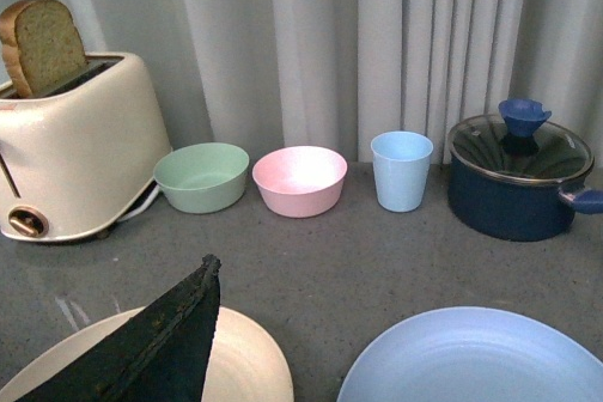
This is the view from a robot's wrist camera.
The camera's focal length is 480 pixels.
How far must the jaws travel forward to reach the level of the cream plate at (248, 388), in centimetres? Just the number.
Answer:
15.6
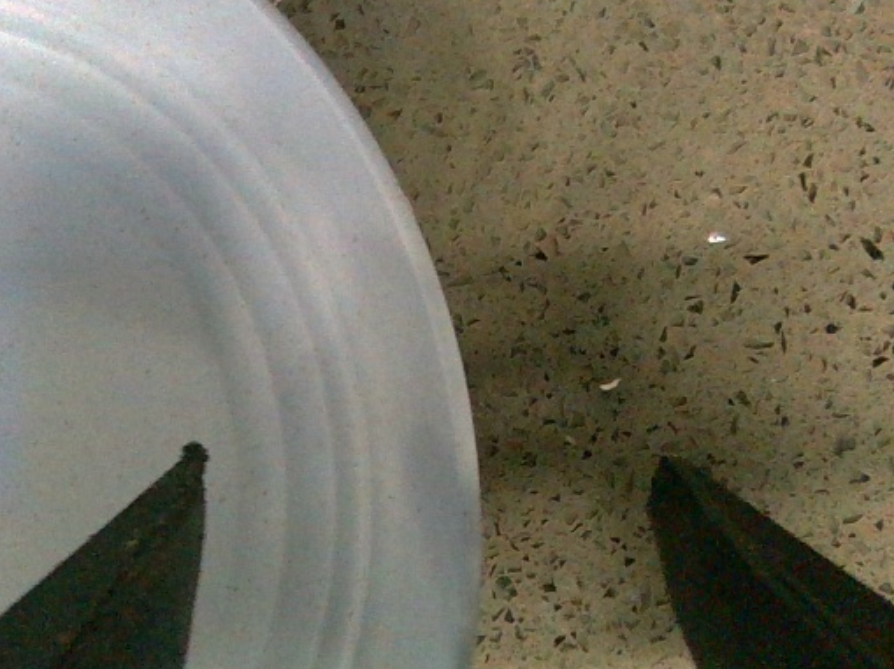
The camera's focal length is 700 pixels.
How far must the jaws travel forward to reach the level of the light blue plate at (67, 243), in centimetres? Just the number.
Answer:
3.4
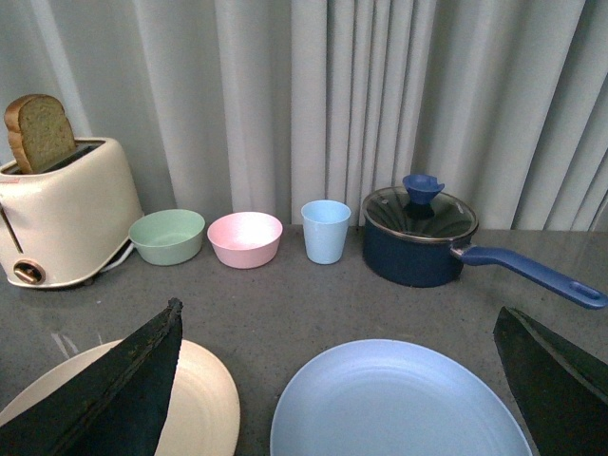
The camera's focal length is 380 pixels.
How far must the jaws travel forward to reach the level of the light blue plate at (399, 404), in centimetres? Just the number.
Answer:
16.6
